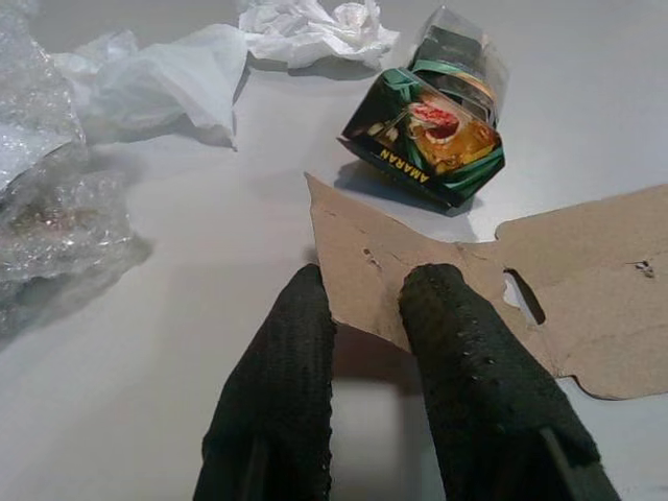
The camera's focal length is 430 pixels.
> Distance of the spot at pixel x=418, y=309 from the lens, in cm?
about 8.9 cm
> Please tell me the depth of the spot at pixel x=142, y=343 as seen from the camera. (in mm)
about 120 mm
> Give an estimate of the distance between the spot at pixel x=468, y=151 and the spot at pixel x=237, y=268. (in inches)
about 3.4 in
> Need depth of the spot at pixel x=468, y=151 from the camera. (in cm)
about 14.2 cm
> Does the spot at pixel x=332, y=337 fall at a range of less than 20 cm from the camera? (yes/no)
yes
